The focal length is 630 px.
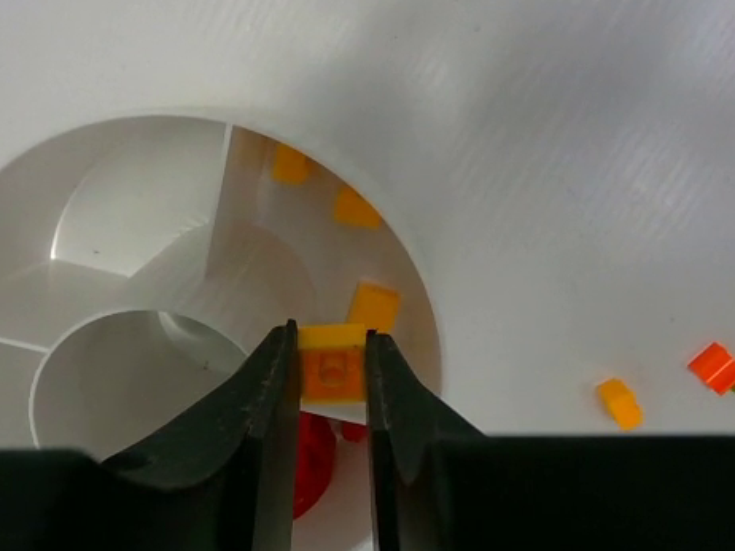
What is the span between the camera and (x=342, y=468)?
227 millimetres

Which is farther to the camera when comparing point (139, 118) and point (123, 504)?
point (139, 118)

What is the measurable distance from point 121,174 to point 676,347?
0.245 metres

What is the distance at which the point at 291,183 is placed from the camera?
245 mm

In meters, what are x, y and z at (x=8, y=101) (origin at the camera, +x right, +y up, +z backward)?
(-0.142, 0.069, -0.242)

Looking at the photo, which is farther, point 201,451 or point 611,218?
point 611,218

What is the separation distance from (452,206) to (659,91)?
0.092 meters

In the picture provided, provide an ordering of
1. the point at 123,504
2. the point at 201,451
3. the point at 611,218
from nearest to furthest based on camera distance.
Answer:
the point at 123,504
the point at 201,451
the point at 611,218

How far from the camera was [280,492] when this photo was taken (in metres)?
0.115

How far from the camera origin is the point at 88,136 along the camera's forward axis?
0.242 metres

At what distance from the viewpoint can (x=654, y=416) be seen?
11.11 inches

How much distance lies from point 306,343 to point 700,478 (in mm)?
111

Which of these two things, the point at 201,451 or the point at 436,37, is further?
the point at 436,37

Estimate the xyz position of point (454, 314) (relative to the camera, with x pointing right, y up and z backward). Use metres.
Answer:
(0.037, -0.017, -0.268)

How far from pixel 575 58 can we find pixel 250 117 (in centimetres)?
12.7

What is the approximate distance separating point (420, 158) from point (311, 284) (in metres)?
0.067

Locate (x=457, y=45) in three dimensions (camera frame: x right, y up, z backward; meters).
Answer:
(0.034, 0.088, -0.237)

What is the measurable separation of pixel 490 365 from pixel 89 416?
0.164m

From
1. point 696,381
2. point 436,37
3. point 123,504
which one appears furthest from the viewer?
point 696,381

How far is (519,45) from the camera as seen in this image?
237 mm

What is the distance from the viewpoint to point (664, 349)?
273 millimetres

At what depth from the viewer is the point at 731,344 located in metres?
0.272

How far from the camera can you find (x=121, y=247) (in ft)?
0.807
